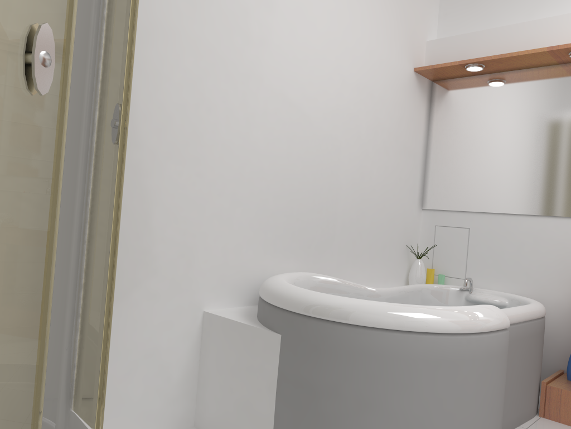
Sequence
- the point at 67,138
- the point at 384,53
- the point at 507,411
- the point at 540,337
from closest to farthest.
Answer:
the point at 67,138 → the point at 507,411 → the point at 540,337 → the point at 384,53

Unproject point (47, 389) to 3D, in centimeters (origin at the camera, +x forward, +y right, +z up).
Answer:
(150, -72, -53)

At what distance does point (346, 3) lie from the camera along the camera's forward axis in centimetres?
267

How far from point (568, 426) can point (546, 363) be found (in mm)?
470

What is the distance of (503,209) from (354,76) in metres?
1.24

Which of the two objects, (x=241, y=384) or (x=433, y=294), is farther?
(x=433, y=294)

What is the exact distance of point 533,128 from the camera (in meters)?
2.96

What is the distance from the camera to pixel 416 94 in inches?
129

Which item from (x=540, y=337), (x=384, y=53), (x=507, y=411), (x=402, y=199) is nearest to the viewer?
(x=507, y=411)

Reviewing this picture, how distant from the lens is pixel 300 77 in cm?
244

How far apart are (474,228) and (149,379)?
7.28 ft

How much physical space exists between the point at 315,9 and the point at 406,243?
5.28ft

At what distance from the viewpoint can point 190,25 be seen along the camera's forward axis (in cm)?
195

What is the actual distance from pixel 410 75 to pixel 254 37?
1383mm

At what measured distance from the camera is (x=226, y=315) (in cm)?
203

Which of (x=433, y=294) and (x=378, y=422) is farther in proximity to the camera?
(x=433, y=294)

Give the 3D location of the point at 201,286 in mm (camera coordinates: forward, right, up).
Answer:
(2062, -352, -299)

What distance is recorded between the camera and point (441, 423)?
1.59m

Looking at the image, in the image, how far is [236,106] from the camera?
214 centimetres

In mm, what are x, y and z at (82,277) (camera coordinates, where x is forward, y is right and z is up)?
(1425, -584, -182)

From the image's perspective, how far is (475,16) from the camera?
128 inches

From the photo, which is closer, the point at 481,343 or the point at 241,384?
the point at 481,343

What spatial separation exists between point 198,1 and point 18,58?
4.56 ft
